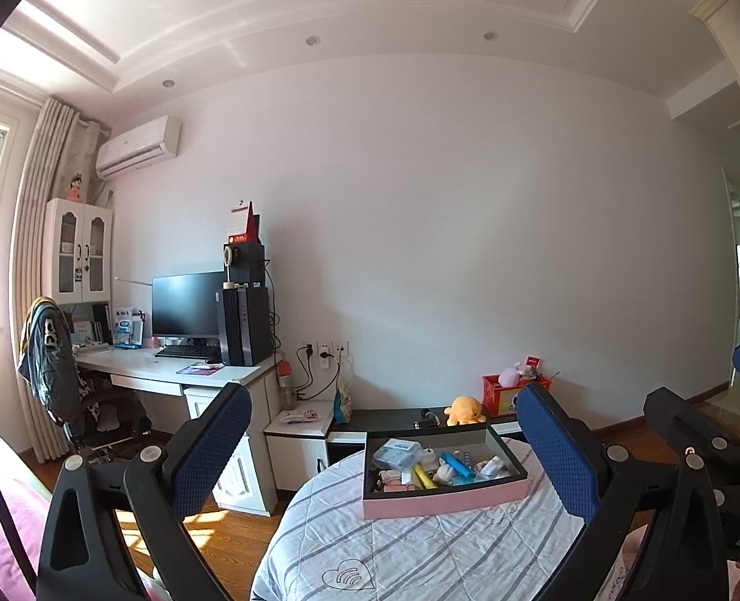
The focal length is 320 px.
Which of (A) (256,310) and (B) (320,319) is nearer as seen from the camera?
(A) (256,310)

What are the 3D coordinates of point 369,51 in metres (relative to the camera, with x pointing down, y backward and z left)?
(-1.603, -1.610, 0.022)

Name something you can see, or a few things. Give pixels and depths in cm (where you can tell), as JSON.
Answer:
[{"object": "clear plastic packet", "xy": [396, 452]}, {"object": "white air conditioner", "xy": [139, 146], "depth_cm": 161.3}, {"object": "grey-striped quilted cloth", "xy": [415, 548], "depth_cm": 36.0}, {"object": "little white figurine", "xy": [493, 466], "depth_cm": 47.5}, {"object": "yellow tube", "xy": [423, 476], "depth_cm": 50.7}, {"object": "draped office chair", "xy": [50, 361]}]

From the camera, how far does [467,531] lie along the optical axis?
38.5 centimetres

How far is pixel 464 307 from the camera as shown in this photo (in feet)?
5.460

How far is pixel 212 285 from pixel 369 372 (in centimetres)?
97.8

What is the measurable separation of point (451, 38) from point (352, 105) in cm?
78.7

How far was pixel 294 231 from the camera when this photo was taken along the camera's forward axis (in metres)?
1.719

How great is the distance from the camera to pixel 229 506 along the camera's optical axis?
1.244 m

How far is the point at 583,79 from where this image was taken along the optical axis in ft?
5.036

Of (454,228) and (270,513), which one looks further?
(454,228)

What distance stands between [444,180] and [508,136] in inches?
20.88

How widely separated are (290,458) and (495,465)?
1.160 metres

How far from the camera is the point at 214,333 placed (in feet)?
5.236

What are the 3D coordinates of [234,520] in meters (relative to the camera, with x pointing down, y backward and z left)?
(1.056, -1.169, 0.658)

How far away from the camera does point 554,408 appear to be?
8.7cm

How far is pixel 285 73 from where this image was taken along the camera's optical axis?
1.702 meters
